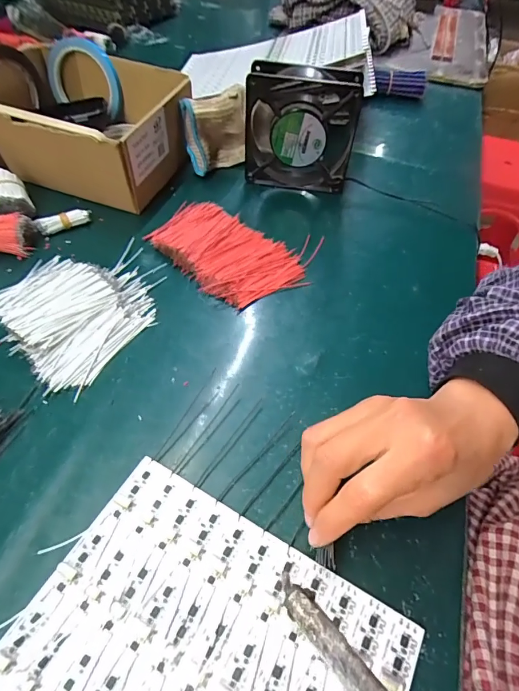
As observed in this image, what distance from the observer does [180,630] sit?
22.0cm

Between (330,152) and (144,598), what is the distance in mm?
487

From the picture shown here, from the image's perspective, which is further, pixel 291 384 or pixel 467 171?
pixel 467 171

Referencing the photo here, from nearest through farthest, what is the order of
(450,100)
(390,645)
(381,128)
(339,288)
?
(390,645) → (339,288) → (381,128) → (450,100)

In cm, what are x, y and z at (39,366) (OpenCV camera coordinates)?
(-17.0, 1.6, 31.1)

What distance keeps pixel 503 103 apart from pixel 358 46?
97.9cm

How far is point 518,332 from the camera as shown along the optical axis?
0.27 metres

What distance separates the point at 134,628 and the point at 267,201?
429mm

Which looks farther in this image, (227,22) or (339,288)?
(227,22)

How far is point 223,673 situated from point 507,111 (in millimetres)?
1718

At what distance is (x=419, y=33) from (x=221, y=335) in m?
0.88

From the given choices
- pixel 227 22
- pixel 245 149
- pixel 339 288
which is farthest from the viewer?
pixel 227 22

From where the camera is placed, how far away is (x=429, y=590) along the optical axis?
9.39 inches

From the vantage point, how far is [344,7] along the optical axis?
741 millimetres

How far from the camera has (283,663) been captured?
0.21 m

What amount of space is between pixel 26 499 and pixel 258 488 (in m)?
0.15

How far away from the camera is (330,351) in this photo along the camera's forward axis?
34.4cm

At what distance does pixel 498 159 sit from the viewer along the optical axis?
1.06 meters

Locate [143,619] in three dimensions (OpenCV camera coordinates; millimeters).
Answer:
(-64, 152, 222)

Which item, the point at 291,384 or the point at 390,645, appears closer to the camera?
the point at 390,645

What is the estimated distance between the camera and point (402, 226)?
45.7 centimetres

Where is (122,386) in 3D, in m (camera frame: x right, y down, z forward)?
(-0.108, 0.032, 0.315)

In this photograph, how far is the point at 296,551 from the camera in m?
0.25
